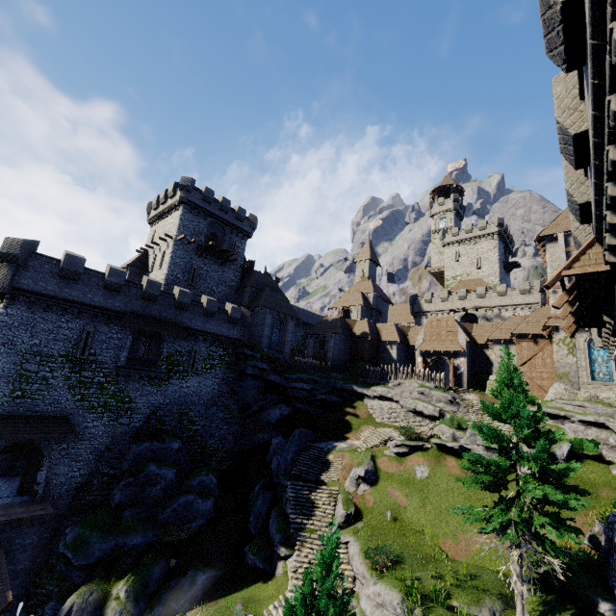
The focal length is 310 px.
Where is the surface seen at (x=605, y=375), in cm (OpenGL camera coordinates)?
(2436, -555, -2519)

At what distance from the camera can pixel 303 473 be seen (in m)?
26.8

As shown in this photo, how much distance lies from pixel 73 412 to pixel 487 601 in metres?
28.0

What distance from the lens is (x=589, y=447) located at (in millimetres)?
21047

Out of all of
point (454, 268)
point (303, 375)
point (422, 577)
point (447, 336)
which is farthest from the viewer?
point (454, 268)

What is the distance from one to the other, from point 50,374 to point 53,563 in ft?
42.2

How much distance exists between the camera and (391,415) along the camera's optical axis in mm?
33219

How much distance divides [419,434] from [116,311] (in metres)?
27.5

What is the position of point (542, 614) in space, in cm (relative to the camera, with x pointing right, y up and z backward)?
(902, -1180, -1186)

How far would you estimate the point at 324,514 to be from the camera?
882 inches

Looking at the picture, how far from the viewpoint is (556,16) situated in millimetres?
4832

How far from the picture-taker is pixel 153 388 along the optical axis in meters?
28.0

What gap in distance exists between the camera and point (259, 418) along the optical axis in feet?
111

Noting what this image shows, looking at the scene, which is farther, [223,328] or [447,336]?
[447,336]

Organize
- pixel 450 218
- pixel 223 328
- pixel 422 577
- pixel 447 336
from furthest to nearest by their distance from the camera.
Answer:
1. pixel 450 218
2. pixel 447 336
3. pixel 223 328
4. pixel 422 577

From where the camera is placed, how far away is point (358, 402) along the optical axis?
3591 centimetres

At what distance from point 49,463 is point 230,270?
2666 centimetres

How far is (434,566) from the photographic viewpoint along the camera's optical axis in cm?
1600

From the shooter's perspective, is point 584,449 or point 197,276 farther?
point 197,276

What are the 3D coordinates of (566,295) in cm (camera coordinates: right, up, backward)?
(694, 32, -827)

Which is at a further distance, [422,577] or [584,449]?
[584,449]

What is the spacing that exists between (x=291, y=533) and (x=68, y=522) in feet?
53.2

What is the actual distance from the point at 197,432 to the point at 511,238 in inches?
2638
